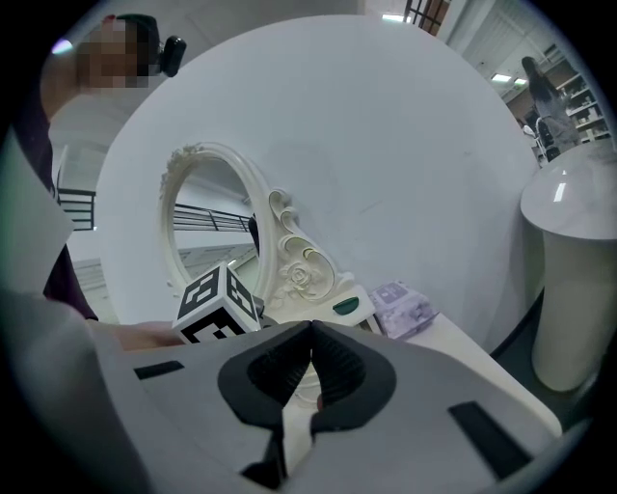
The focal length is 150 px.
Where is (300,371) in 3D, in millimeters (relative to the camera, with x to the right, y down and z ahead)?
(-8, 87, 86)

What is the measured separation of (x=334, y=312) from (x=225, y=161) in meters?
0.564

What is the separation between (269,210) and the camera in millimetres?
369

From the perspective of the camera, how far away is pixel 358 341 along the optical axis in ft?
0.245

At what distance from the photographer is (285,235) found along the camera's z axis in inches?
14.90

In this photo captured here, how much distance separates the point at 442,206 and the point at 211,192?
541.1cm

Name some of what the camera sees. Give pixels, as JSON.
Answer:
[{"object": "mirror", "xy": [207, 236]}]

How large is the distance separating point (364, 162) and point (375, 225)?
0.184 meters

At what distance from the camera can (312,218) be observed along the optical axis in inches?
15.85

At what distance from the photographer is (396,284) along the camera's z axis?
1.024ft

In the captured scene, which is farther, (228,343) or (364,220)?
(364,220)

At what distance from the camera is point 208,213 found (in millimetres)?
3690

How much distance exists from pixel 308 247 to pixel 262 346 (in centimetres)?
31.2

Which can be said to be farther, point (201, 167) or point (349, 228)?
point (201, 167)

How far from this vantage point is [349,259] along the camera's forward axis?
15.60 inches

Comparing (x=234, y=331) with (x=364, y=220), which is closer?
(x=234, y=331)

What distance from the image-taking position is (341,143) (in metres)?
0.368

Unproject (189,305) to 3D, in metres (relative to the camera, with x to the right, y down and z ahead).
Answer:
(-0.119, 0.054, 0.112)
